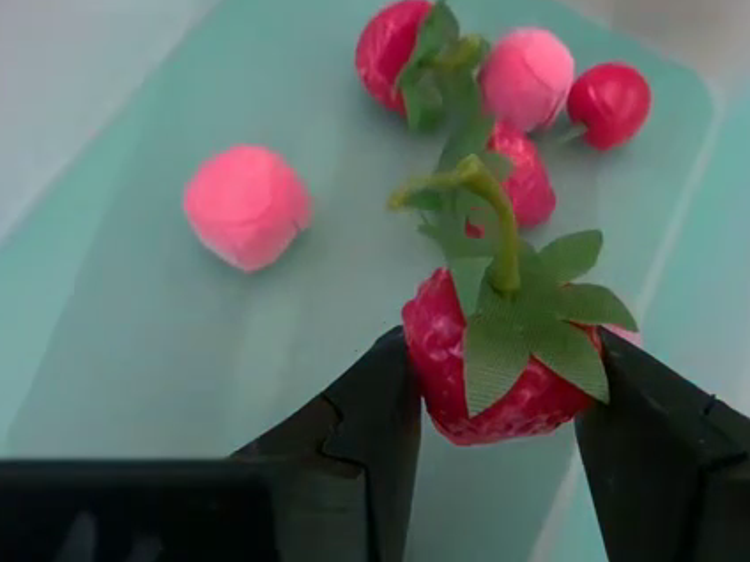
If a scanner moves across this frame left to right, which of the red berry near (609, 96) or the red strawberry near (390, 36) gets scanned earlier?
the red strawberry

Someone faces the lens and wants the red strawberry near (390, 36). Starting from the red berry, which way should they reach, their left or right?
right

